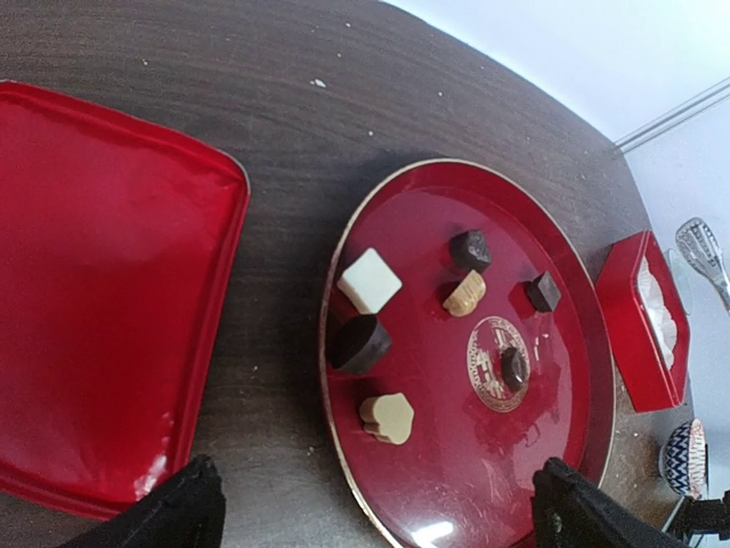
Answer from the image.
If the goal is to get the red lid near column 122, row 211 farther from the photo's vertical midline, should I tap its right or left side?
right
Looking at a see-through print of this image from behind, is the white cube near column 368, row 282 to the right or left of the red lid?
left
